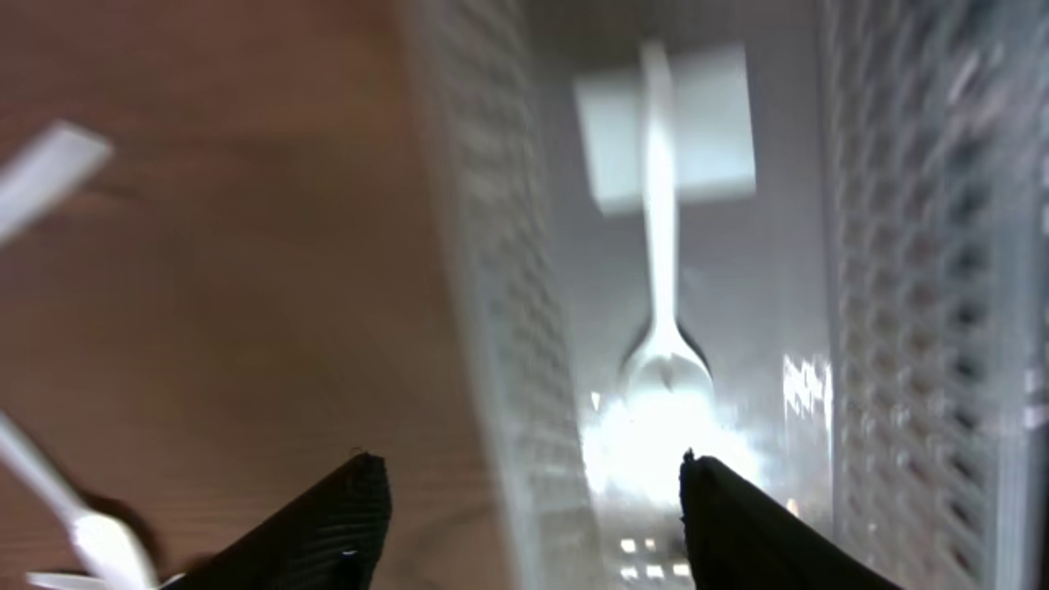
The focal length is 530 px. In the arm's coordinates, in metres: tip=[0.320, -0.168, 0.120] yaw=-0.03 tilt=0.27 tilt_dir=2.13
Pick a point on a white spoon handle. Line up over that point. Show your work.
White spoon handle: at (661, 199)
Spot straight below the gripper: (576, 304)
Offset right in the picture ~ 0.032 m
Offset up in the picture ~ 0.044 m
Picture right, in the arm's axes = (cos(yaw), sin(yaw)) = (cos(-0.03), sin(-0.03)) = (1.000, -0.030)
Picture up, in the arm's axes = (-sin(yaw), cos(yaw)) = (0.030, 1.000)
Move = offset right * picture right + offset up * picture up = 0.032 * (1.000, -0.030) + 0.044 * (0.030, 1.000) = (0.033, 0.043) m
Target = tip + move = (0.320, -0.168) + (0.033, 0.043) = (0.353, -0.125) m
Distance to move = sqrt(0.033**2 + 0.043**2) = 0.054 m
Lined up before the move (within 0.02 m)? 0.054 >= 0.02, so no
